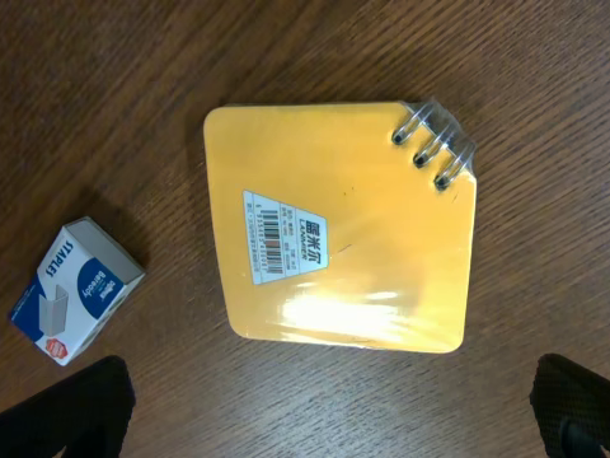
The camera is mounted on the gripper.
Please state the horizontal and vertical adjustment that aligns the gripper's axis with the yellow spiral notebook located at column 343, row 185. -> Right 2 millimetres / up 31 millimetres.
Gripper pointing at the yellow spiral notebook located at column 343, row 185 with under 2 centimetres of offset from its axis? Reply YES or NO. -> NO.
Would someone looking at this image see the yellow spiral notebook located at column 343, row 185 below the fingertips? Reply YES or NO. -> NO.
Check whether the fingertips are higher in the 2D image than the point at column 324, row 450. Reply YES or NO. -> YES.
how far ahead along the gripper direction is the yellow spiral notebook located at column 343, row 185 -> 42 millimetres.
